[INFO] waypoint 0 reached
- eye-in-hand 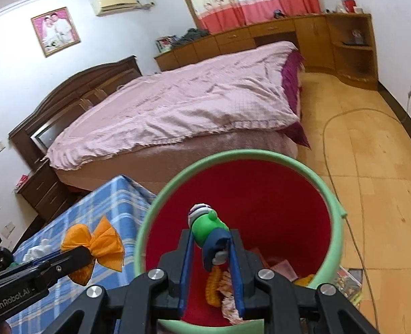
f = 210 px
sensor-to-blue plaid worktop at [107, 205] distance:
0.374 m
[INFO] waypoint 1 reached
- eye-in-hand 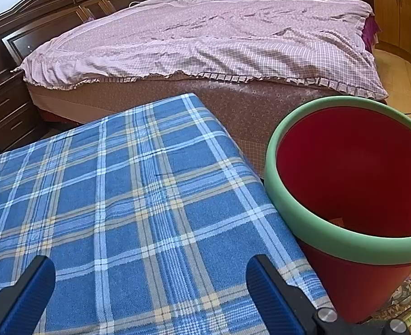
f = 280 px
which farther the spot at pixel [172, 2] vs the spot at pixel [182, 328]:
the spot at pixel [172, 2]
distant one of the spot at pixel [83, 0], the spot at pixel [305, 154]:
the spot at pixel [83, 0]
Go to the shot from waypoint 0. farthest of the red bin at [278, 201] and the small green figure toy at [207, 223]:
the red bin
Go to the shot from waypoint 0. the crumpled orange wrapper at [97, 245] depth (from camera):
0.153 m
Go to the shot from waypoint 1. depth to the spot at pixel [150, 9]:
2.092 m
